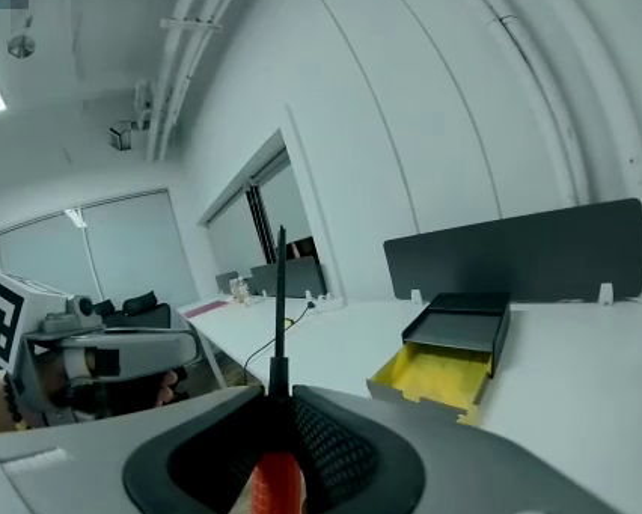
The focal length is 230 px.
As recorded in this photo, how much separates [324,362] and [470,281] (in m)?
0.515

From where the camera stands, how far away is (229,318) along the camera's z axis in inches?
51.59

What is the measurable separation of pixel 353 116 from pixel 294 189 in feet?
2.395

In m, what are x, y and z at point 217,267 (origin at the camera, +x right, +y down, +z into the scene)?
(-1.396, 0.131, 2.878)

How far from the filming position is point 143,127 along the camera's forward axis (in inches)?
82.92

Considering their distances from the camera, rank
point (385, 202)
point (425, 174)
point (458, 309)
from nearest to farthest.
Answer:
point (458, 309)
point (425, 174)
point (385, 202)

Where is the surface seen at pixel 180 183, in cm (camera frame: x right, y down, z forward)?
(-187.9, -105.6, 267.7)

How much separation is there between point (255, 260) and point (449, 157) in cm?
179.3

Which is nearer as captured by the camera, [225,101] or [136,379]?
[136,379]

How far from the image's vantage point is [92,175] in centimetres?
191.1

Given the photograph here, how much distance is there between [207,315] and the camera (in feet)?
5.130

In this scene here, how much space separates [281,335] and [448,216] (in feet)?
2.798

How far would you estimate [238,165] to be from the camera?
167.5cm

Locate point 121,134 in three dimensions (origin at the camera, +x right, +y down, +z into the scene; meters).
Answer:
(-2.374, -1.603, 1.993)

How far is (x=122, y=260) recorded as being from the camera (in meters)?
2.095

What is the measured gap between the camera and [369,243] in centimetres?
105.5

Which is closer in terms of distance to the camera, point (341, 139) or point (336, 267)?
point (341, 139)

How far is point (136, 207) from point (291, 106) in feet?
7.971

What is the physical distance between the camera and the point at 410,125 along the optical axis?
795mm

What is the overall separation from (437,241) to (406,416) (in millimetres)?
749

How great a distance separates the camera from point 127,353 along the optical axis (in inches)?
4.46

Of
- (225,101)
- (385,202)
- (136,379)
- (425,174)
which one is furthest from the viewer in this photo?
(225,101)
